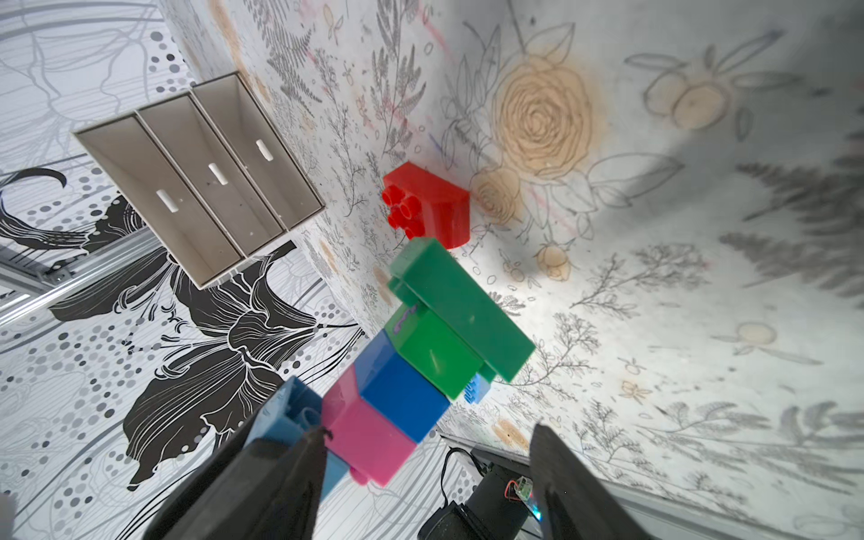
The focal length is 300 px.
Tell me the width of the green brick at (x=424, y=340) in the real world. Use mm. 19 mm.
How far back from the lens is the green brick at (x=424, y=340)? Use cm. 11.3 cm.
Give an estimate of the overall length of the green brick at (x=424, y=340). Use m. 0.040 m.
